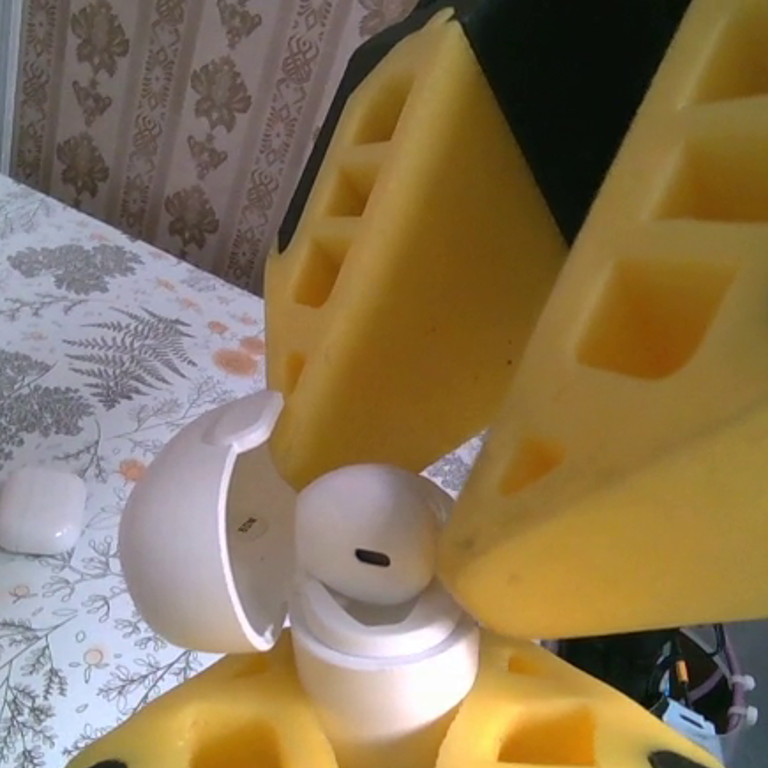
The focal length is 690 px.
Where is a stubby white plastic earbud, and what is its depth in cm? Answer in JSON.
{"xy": [369, 519], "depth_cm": 6.8}
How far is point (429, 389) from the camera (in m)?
0.095
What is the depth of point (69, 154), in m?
0.777
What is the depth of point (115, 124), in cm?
74.6
